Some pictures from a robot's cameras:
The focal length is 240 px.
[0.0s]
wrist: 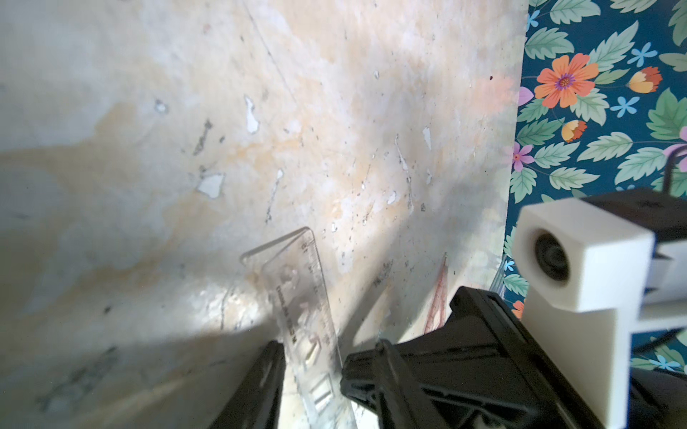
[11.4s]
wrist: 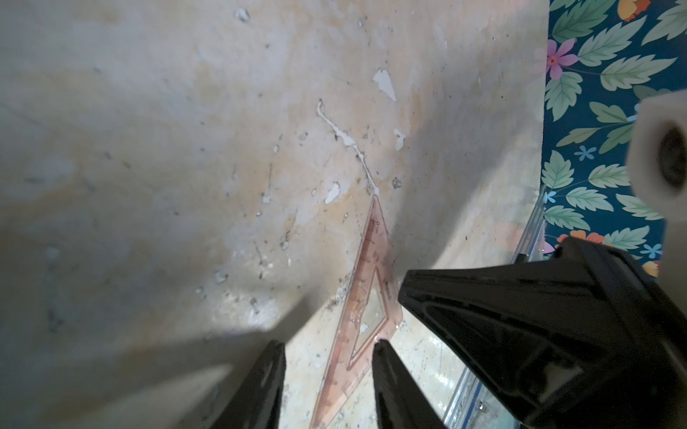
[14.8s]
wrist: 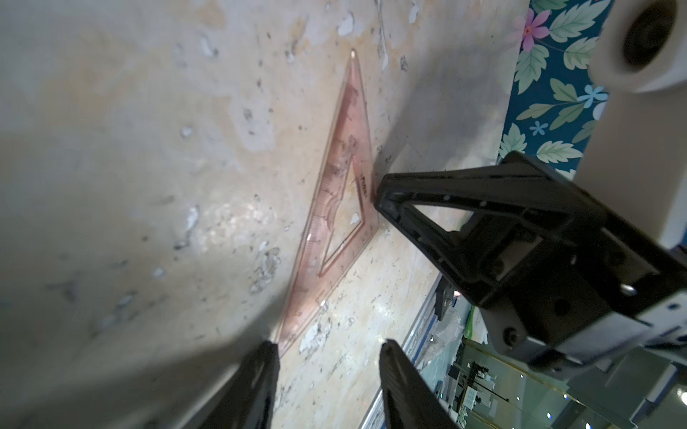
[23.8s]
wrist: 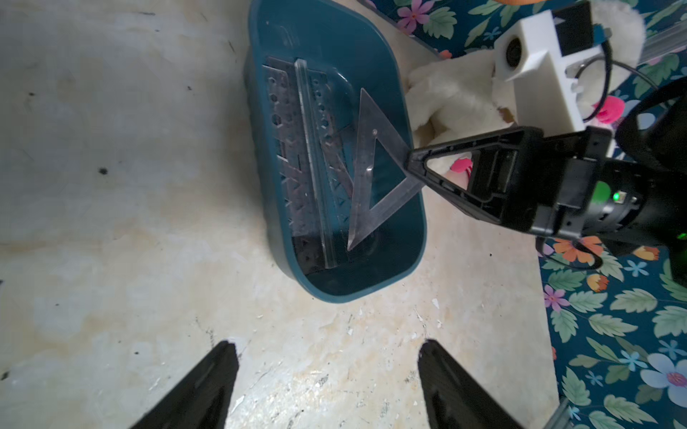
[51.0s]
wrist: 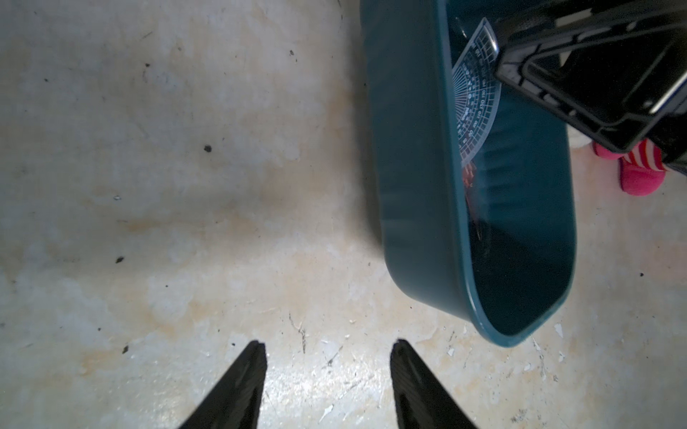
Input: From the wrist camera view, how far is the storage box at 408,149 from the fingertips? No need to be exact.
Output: about 4 in
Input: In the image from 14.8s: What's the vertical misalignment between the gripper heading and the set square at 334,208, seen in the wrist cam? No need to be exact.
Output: 2 in up
